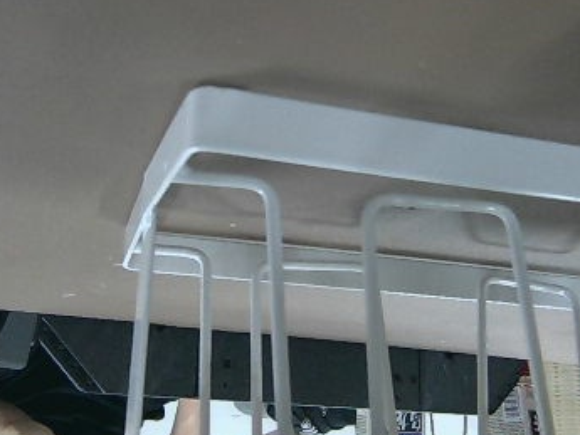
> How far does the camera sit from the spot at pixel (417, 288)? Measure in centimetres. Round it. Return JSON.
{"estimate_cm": 31}
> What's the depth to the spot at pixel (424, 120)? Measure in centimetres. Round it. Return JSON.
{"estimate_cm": 18}
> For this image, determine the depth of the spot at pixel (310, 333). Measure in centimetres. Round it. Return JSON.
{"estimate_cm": 54}
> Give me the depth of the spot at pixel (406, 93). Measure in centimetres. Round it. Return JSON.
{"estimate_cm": 16}
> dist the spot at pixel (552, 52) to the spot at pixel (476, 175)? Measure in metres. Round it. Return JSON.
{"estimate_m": 0.04}
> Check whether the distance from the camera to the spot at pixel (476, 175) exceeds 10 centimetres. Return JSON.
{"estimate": true}
